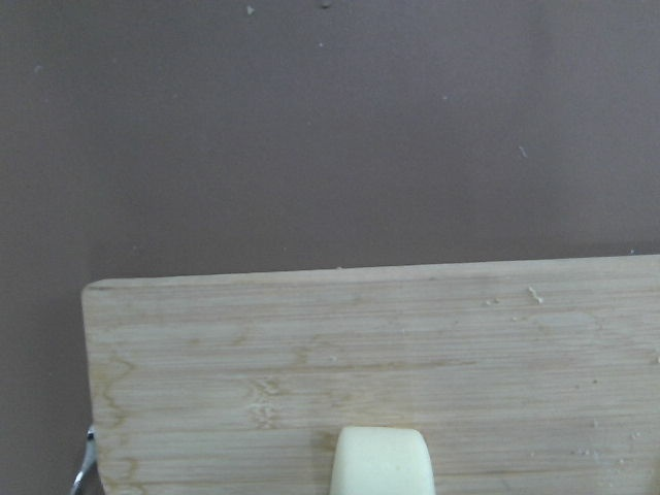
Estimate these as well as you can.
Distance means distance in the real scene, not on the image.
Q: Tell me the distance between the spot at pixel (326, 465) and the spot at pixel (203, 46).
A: Roughly 7.3 inches.
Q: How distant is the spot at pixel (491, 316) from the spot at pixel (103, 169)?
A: Roughly 7.0 inches.
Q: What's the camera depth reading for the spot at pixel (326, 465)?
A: Roughly 7.9 inches.
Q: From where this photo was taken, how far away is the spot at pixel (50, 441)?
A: Roughly 8.6 inches.
